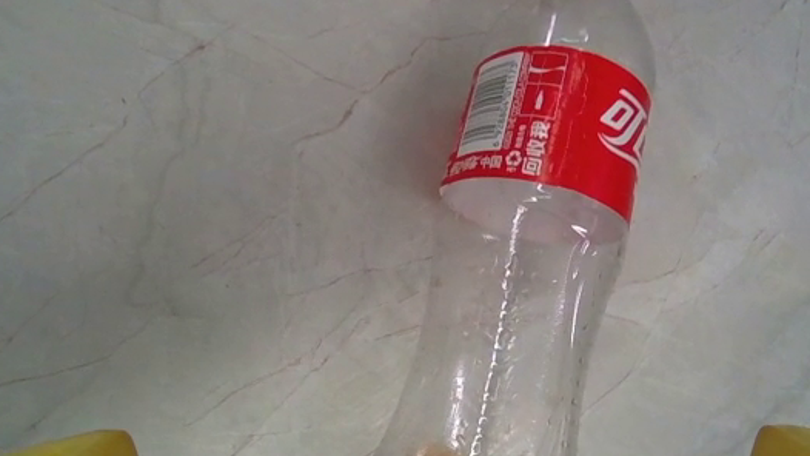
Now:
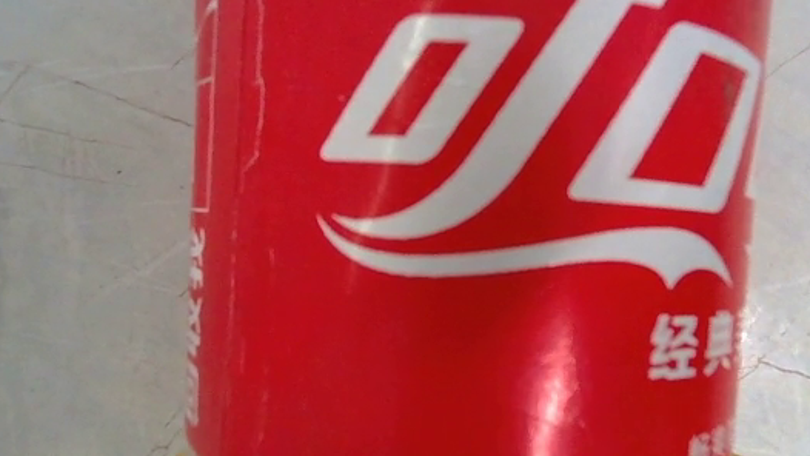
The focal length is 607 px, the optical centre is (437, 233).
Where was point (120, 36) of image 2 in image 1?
[281, 21]
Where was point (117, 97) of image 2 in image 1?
[275, 47]
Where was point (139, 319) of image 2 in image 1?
[269, 151]
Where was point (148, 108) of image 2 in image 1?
[289, 55]
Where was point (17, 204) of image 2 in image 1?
[216, 85]
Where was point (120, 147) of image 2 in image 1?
[273, 70]
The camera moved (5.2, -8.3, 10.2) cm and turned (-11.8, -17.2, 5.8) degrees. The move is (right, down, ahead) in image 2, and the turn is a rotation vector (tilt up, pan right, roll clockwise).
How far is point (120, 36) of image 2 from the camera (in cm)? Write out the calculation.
Same point in image 1: (281, 21)
Lens distortion: small
With the camera's turn undone = (281, 21) rotated by (11.8, 17.2, -5.8) degrees = (433, -112)
Parallax in x = 433 - 120 = 313 px
Pixels from centre = 433 - 437 = -4 px
Depth = (focal length * move right - pixels from centre * move ahead) / parallax = (607 * 5.2 - (-4) * 10.2) / 313 = (3156.4 - (-40.8)) / 313 = 3197.2 / 313 = 10.2 cm
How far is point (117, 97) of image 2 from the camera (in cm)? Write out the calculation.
Same point in image 1: (275, 47)
Lens distortion: small
With the camera's turn undone = (275, 47) rotated by (11.8, 17.2, -5.8) degrees = (430, -81)
Parallax in x = 430 - 117 = 313 px
Pixels from centre = 430 - 437 = -7 px
Depth = (focal length * move right - pixels from centre * move ahead) / parallax = (607 * 5.2 - (-7) * 10.2) / 313 = (3156.4 - (-71.4)) / 313 = 3227.8 / 313 = 10.3 cm
